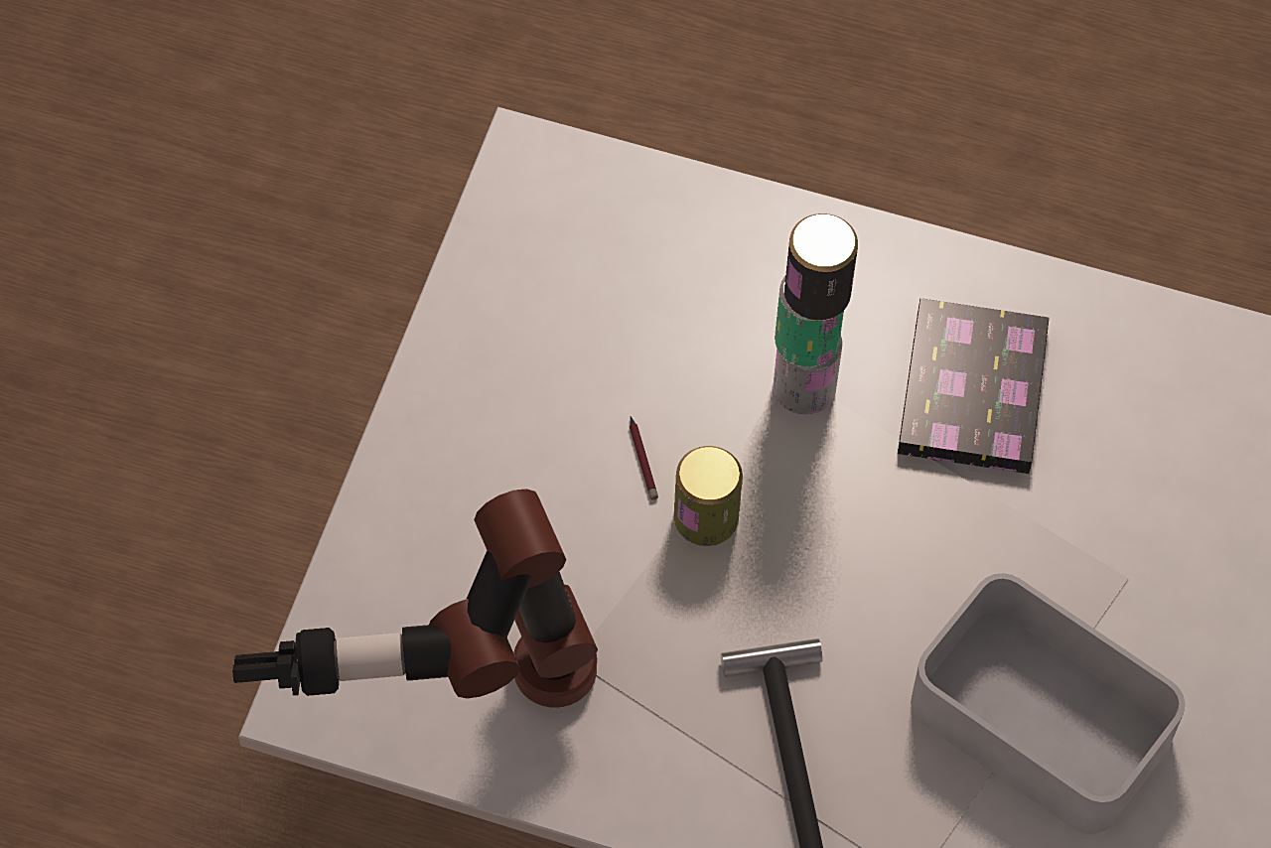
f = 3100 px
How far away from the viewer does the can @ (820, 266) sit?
About 11 feet from the camera.

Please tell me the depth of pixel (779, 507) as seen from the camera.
Depth: 12 feet.

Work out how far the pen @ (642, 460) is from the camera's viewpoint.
Around 12 feet.

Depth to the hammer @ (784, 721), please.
Somewhere near 11 feet.

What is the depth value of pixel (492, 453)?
Roughly 12 feet from the viewpoint.

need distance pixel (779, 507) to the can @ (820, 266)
Roughly 1 foot.

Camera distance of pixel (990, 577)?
I'd estimate 11 feet.

